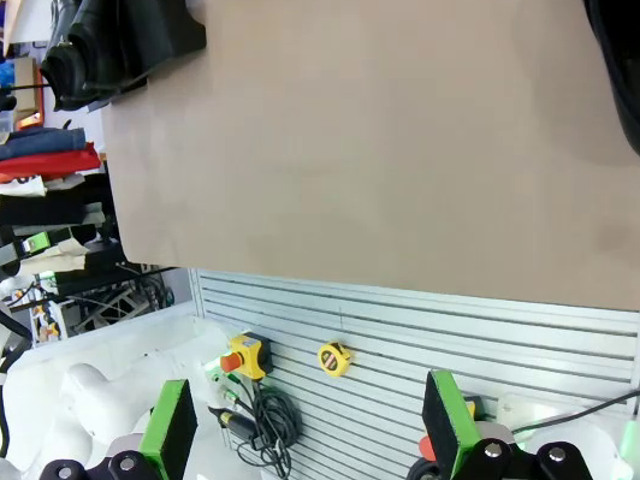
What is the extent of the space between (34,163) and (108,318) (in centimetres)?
228.4

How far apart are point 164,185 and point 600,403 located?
2.681 ft

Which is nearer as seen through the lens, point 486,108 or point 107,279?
point 486,108

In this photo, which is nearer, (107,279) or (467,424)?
(467,424)

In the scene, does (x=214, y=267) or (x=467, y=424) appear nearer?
(x=467, y=424)

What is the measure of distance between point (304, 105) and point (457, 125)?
0.671 ft

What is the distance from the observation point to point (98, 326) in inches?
134.65

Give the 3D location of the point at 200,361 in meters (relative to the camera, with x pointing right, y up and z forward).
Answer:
(-0.270, -0.274, 0.935)

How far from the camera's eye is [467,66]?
1.209 ft

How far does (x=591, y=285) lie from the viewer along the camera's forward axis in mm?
328

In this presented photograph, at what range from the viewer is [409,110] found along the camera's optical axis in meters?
0.42

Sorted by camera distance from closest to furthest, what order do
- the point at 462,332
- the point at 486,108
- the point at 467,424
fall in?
1. the point at 467,424
2. the point at 486,108
3. the point at 462,332

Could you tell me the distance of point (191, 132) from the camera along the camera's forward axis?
70.4cm

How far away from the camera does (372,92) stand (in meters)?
0.45

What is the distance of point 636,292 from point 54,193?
6.373 ft

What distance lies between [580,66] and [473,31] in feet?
0.34

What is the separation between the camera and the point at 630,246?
0.975 ft

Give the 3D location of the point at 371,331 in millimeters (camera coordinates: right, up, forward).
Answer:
(85, -149, 703)

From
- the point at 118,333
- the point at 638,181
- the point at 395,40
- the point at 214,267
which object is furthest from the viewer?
the point at 118,333

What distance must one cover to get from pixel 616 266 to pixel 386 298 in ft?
1.29

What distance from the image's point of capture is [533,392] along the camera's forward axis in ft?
1.68

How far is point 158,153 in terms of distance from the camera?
2.639 ft

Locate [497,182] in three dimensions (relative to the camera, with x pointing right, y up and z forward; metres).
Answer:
(0.162, 0.053, 0.374)
